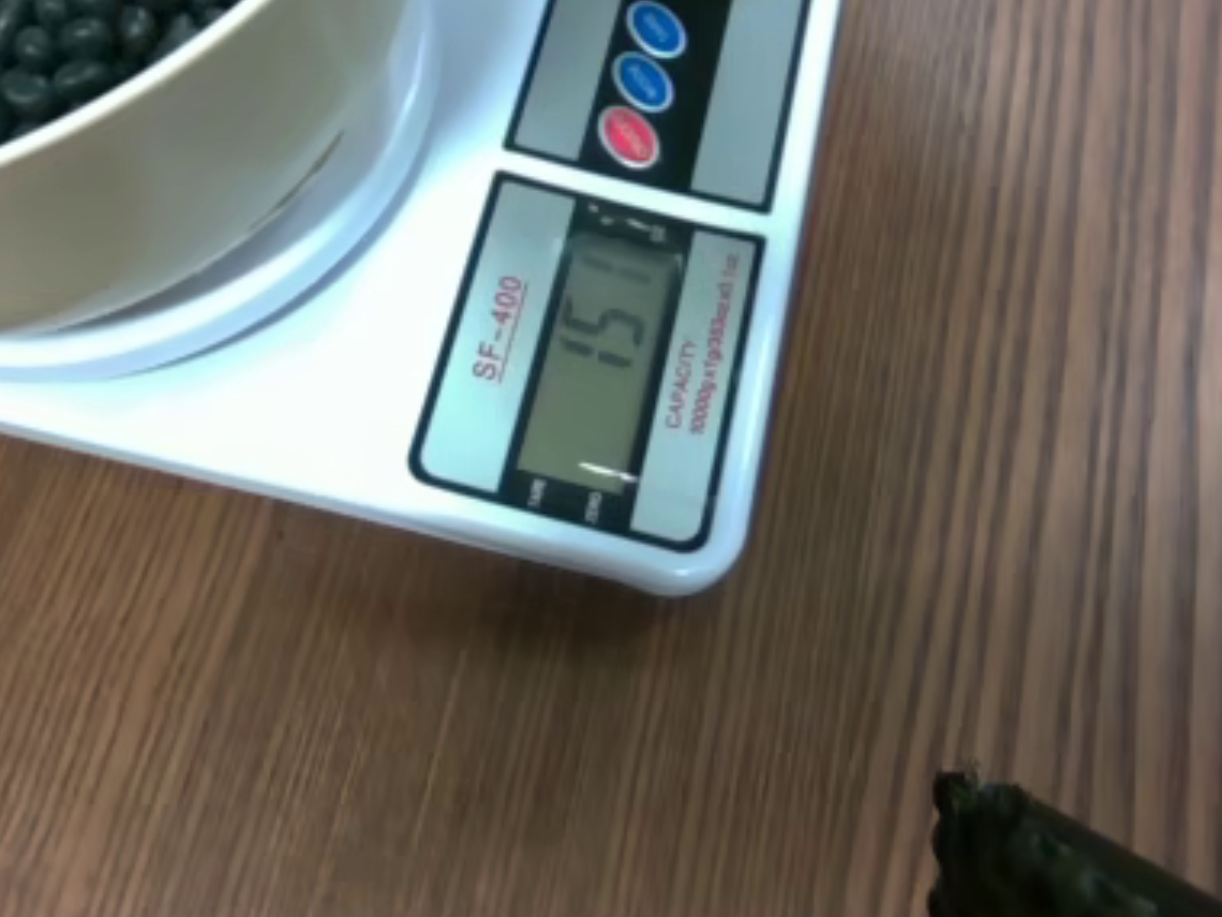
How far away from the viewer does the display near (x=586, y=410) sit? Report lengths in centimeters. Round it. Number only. 20
